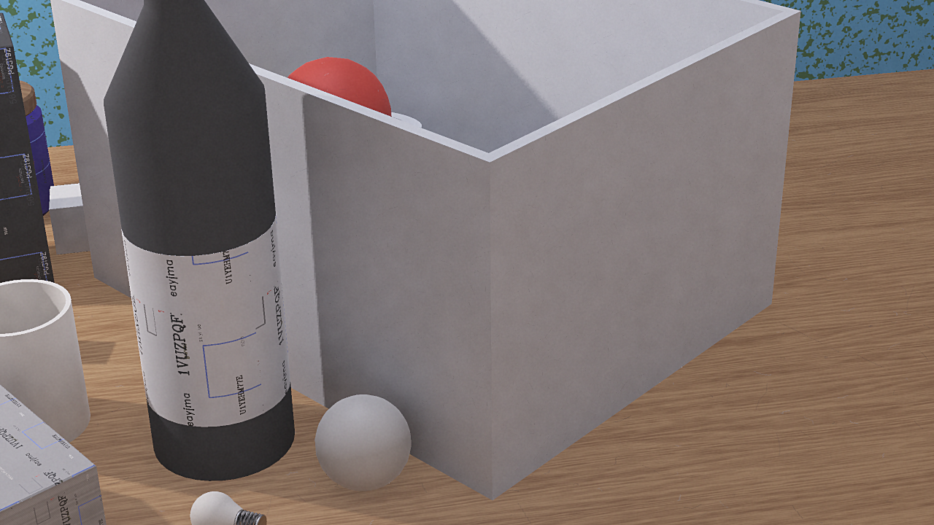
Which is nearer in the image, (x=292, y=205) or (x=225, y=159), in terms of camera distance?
(x=225, y=159)

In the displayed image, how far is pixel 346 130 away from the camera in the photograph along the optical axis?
0.840 metres

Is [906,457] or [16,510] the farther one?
[906,457]

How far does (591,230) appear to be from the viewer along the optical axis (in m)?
0.860

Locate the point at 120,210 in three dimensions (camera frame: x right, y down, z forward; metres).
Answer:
(-0.194, -0.029, 0.833)

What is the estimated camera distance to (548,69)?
44.11 inches

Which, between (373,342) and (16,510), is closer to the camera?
(16,510)

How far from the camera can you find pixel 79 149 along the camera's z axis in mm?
1057

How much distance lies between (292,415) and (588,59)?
0.355m

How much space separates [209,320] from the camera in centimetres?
84.1

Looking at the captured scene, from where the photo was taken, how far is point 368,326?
896 millimetres

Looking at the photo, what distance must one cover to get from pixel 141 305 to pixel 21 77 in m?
0.772

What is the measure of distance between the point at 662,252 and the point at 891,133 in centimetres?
47.8

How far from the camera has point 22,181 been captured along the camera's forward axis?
1.054 meters

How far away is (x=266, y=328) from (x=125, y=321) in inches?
9.06

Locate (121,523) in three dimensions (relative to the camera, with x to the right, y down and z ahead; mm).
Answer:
(-200, 151, 862)

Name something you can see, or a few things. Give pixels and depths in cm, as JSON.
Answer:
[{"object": "ball", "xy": [363, 442], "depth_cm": 85.1}]

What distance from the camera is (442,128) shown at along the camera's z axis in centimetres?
122.7
